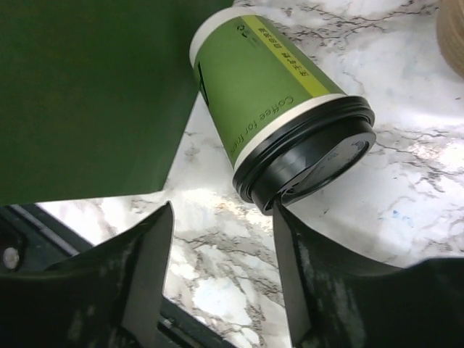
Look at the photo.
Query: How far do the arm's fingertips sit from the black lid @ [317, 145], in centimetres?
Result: roughly 5.9 centimeters
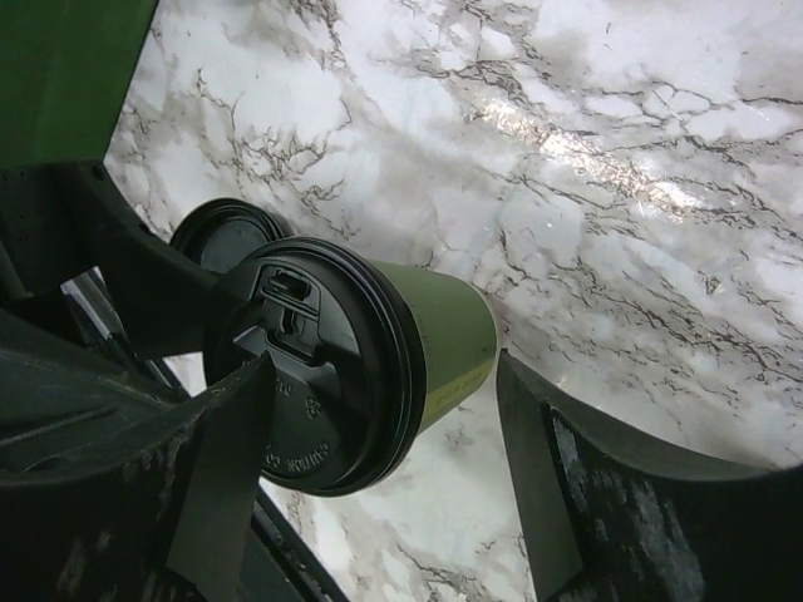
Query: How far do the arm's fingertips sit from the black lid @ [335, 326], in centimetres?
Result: roughly 1.9 centimeters
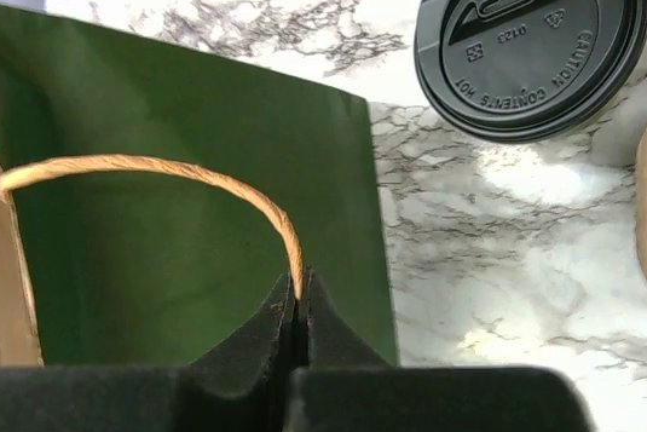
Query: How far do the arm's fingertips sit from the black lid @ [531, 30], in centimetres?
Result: roughly 13.2 centimeters
